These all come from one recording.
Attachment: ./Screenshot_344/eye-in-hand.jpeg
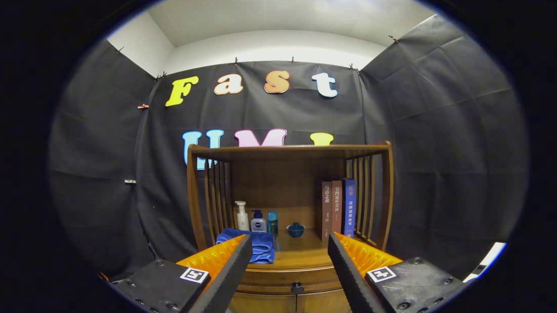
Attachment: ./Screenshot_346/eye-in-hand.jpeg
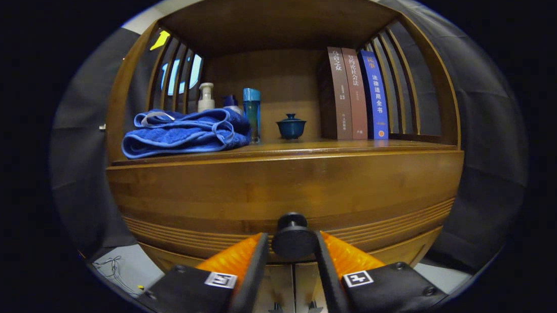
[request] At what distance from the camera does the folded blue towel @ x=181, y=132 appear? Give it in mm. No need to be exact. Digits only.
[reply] 178
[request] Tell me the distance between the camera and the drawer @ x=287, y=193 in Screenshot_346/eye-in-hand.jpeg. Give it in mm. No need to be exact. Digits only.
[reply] 152
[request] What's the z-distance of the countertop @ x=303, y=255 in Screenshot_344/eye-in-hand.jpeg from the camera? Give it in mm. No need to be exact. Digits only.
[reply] 440
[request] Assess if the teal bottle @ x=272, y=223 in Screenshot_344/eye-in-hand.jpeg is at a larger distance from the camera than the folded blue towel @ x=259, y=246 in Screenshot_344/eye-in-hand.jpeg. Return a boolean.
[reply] true
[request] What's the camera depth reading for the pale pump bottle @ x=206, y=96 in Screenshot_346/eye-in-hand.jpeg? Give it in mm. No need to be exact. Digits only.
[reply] 358
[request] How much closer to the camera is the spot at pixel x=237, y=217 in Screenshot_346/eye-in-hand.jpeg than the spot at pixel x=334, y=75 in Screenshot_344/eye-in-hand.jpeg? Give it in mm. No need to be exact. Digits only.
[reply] 1080
